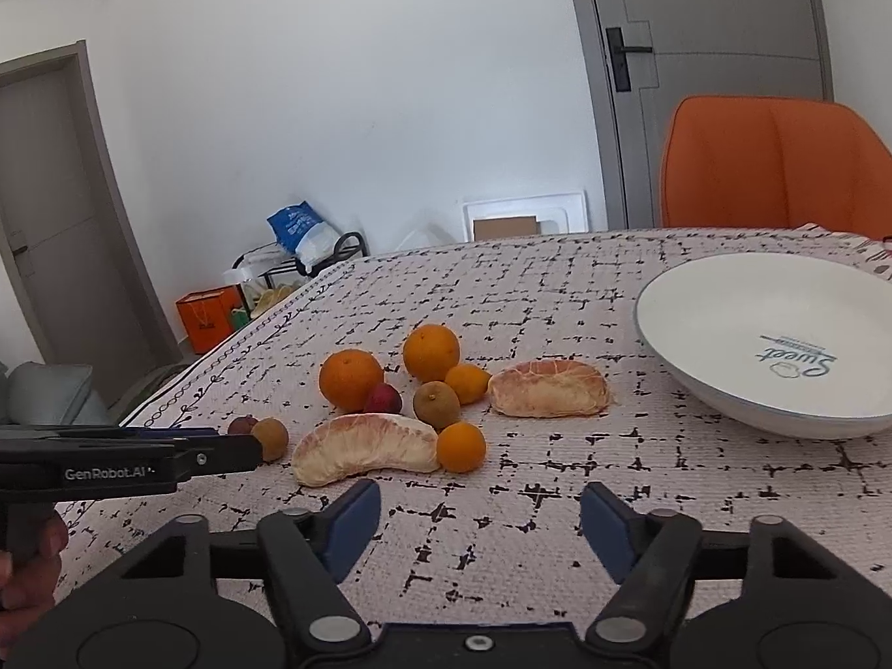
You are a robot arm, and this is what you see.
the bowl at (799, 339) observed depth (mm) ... 272
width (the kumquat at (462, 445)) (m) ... 0.025
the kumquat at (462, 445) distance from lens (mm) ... 237
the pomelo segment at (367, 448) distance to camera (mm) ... 255
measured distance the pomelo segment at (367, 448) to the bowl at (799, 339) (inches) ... 11.0
